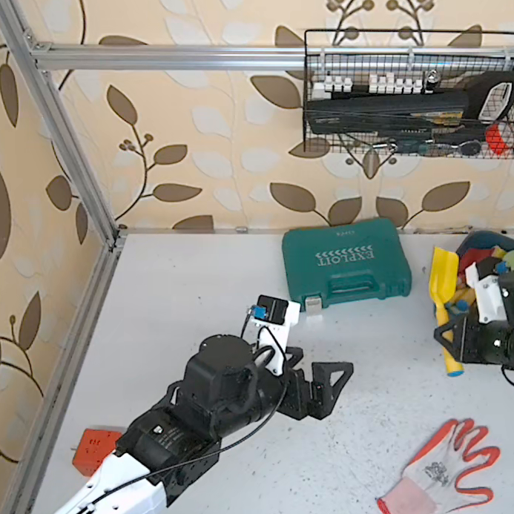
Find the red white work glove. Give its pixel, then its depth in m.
(428, 482), 0.866 m
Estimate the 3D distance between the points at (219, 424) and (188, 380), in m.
0.066
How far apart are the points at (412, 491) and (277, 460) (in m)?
0.224
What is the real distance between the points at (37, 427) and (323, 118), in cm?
75.1
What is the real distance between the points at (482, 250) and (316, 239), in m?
0.346
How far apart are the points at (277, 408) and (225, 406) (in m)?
0.094
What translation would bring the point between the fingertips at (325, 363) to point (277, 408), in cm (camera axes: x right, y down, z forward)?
-5.7, 4.2, -8.8
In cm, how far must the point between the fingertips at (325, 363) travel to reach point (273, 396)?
12.1
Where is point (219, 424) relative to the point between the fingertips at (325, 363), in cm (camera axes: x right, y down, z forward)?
-11.2, 4.5, -15.6
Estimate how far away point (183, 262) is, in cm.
118.4
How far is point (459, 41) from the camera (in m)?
0.923
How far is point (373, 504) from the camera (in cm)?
85.7
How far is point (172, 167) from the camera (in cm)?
113.7
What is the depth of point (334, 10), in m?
0.891
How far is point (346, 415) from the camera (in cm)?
95.0
